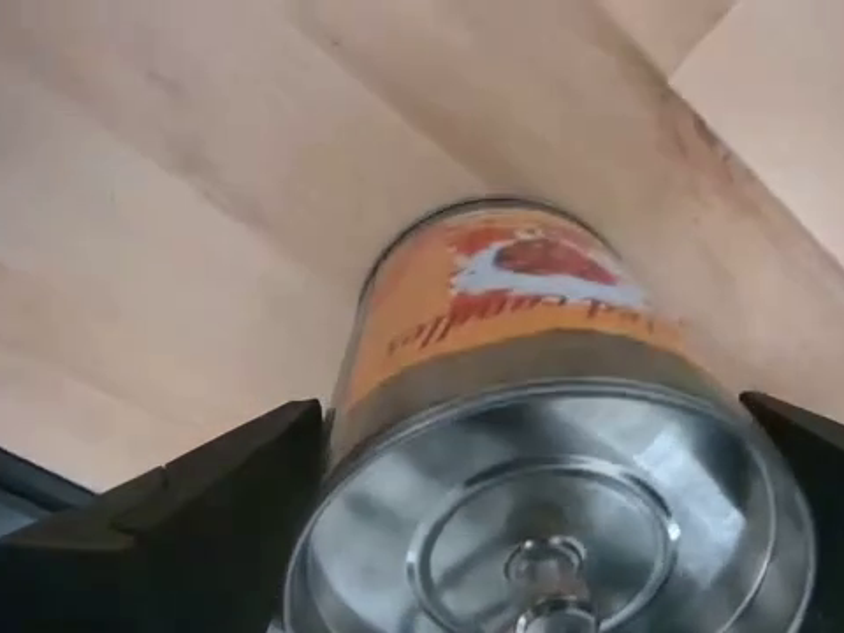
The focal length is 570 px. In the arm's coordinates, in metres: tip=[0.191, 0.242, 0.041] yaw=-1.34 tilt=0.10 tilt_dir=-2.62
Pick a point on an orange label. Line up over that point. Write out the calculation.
Orange label: at (503, 273)
Spot straight below the gripper: (536, 416)
Gap right in the picture ≈ -0.006 m
Gap up in the picture ≈ 0.027 m
Picture right, in the arm's axes = (cos(yaw), sin(yaw)) = (cos(-1.34), sin(-1.34)) = (0.229, -0.973)
Picture up, in the arm's axes = (-sin(yaw), cos(yaw)) = (0.973, 0.229)
Move = gap right · picture right + gap up · picture up = -0.006 · (0.229, -0.973) + 0.027 · (0.973, 0.229) = (0.025, 0.012) m
Goal = tip + move = (0.191, 0.242) + (0.025, 0.012) = (0.216, 0.254) m
Length of the move = √(0.025² + 0.012²) = 0.028 m
Already lined up (within 0.02 m)? 0.028 ≥ 0.02, so no
